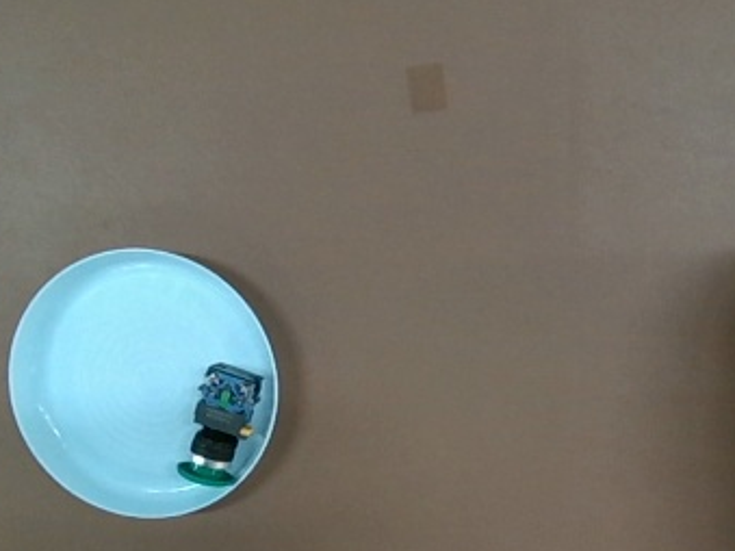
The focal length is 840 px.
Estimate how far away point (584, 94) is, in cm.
54.9
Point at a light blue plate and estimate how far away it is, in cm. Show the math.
Location: (118, 341)
Edge pixels: (9, 383), (278, 383)
Apparent size = 278 - 9 = 269 px
Physical size ≈ 18.5 cm
Depth = focal length * physical size / apparent size = 840 * 18.5 / 269 = 57.8 cm
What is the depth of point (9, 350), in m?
0.586
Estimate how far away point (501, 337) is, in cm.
57.3
